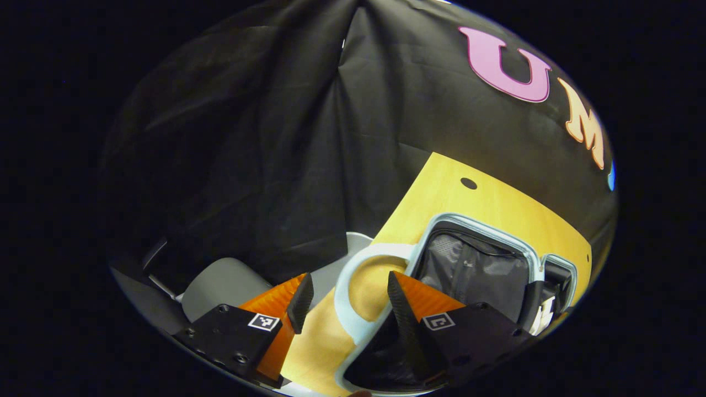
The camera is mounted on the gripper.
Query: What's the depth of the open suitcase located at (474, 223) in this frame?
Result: 0.214 m
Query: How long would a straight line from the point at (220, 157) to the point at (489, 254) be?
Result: 0.629 m
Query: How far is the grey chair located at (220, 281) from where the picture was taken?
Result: 0.392 m
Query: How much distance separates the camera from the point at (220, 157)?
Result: 0.359 m
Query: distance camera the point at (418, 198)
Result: 0.361 m
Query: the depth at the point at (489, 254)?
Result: 0.201 m
